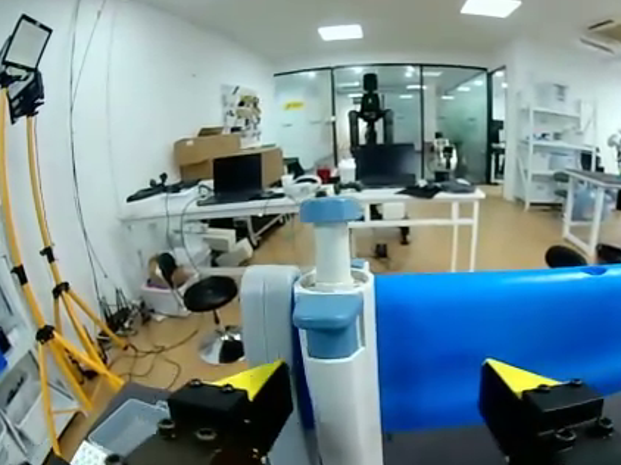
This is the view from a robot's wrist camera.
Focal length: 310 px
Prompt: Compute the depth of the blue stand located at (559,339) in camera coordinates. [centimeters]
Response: 9.3

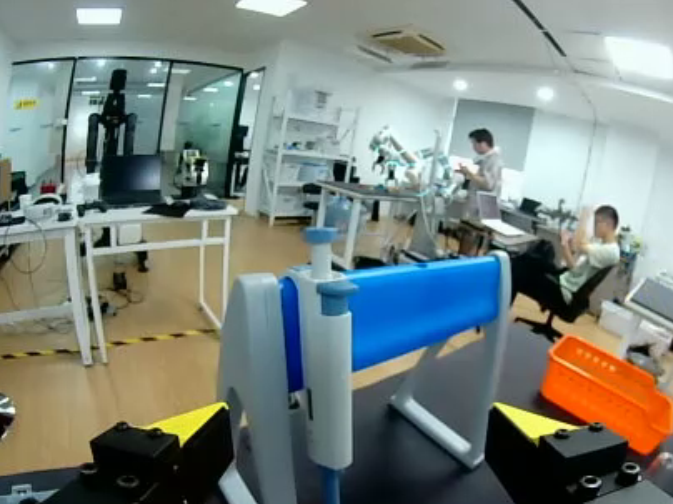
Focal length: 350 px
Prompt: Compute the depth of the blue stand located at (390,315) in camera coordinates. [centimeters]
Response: 25.1

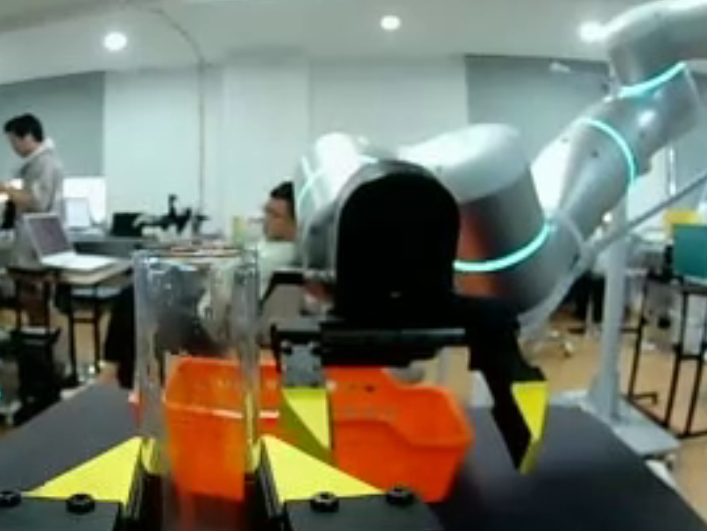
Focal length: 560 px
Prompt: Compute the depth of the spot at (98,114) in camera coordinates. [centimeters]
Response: 516.7

